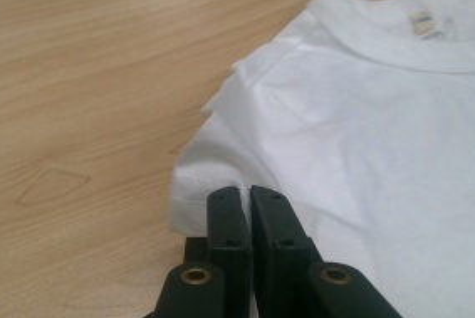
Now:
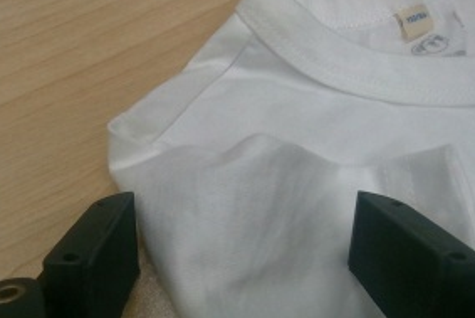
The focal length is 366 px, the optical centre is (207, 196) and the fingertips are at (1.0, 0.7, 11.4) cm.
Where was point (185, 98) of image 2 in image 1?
[274, 58]
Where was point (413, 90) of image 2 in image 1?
[421, 61]
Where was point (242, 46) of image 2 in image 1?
[309, 29]
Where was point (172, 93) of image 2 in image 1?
[268, 52]
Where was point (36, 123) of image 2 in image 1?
[176, 69]
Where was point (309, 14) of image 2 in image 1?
[355, 11]
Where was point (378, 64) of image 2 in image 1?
[398, 44]
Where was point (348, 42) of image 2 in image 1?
[379, 30]
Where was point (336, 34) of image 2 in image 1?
[372, 25]
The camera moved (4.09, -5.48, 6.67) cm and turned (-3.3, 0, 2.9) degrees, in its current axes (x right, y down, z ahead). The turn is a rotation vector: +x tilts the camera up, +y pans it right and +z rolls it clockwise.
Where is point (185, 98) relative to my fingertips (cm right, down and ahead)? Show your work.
In image 1: (274, 58)
Lens distortion: small
Corrected for the turn = (274, 58) rotated by (3.3, 0, -2.9) degrees = (268, 30)
Disparity in x = 268 - 185 = 83 px
Pixels from centre = 268 - 207 = 61 px
Depth = (focal length * move right - pixels from centre * move ahead) / disparity = (366 * 4.09 - 61 * 6.67) / 83 = (1496.94 - 406.87) / 83 = 1090.07 / 83 = 13.1 cm
Right of the camera = (x - centre x) * depth / focal length = (185 - 207) * 13.1 / 366 = -0.8 cm
Down from the camera = (y - centre y) * depth / focal length = (98 - 196) * 13.1 / 366 = -3.5 cm
From the fingertips = (right, down, depth) - fingertips = (-0.8, -3.5, 13.1) - (1.0, 0.7, 11.4) = (-1.8, -4.2, 1.7) cm
Between the fingers? no
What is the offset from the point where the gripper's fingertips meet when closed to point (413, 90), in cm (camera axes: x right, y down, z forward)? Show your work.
In image 1: (421, 61)
Lens distortion: small
Corrected for the turn = (421, 61) rotated by (3.3, 0, -2.9) degrees = (418, 25)
Disparity in y = 25 - 90 = -65 px
Pixels from centre = 25 - 196 = -171 px
Depth = (focal length * move down - pixels from centre * move ahead) / disparity = (366 * (-5.48) - (-171) * 6.67) / (-65) = (-2005.68 - (-1140.57)) / (-65) = -865.11 / (-65) = 13.3 cm
Right of the camera: about 7.6 cm
Down from the camera: about -4.0 cm
From the fingertips = (right, down, depth) - fingertips = (7.6, -4.0, 13.3) - (1.0, 0.7, 11.4) = (6.6, -4.7, 1.9) cm
Between the fingers? no
